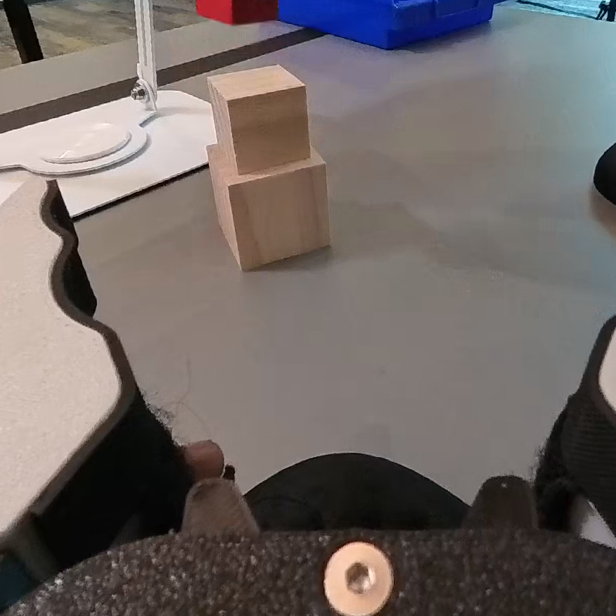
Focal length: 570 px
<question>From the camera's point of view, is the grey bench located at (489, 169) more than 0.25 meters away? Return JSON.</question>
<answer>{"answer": true}</answer>
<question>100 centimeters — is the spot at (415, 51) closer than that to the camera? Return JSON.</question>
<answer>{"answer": true}</answer>
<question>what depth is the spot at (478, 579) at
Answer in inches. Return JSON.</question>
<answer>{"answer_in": 2.2}</answer>
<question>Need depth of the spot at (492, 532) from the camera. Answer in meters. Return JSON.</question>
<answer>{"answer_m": 0.058}</answer>
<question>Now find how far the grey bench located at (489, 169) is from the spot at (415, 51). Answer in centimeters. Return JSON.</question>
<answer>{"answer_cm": 27.6}</answer>
